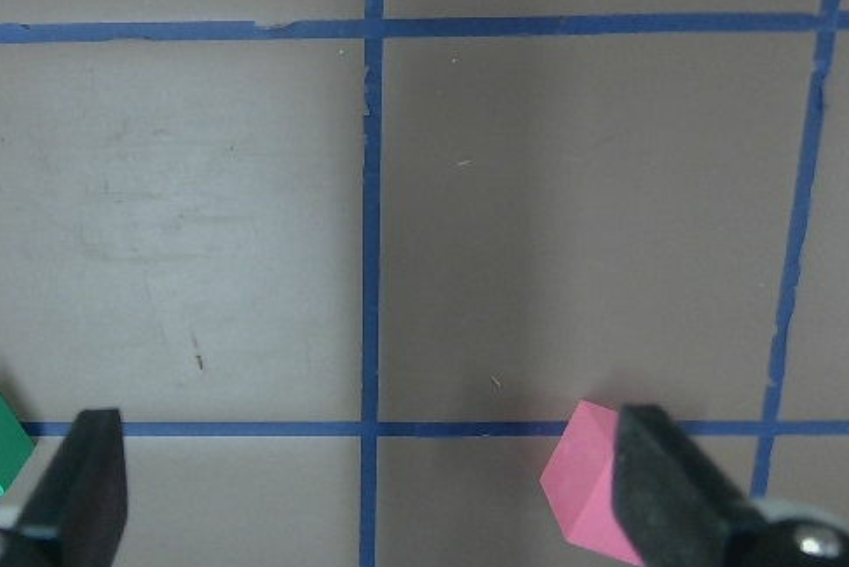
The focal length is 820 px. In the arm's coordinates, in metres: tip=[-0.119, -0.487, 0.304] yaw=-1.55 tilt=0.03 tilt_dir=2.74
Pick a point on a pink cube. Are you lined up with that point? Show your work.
Pink cube: at (576, 478)
Going straight down, the gripper lands at: (348, 170)
Offset right in the picture ≈ 0.125 m
Offset up in the picture ≈ -0.170 m
Picture right, in the arm's axes = (cos(yaw), sin(yaw)) = (cos(-1.55), sin(-1.55)) = (0.021, -1.000)
Picture up, in the arm's axes = (-sin(yaw), cos(yaw)) = (1.000, 0.021)
Move = offset right × picture right + offset up × picture up = 0.125 × (0.021, -1.000) + (-0.170) × (1.000, 0.021) = (-0.167, -0.129) m
Target = tip + move = (-0.119, -0.487) + (-0.167, -0.129) = (-0.286, -0.616) m
Distance to move = √((-0.167)² + (-0.129)²) = 0.211 m
Lined up (within 0.02 m)? 0.211 ≥ 0.02, so no
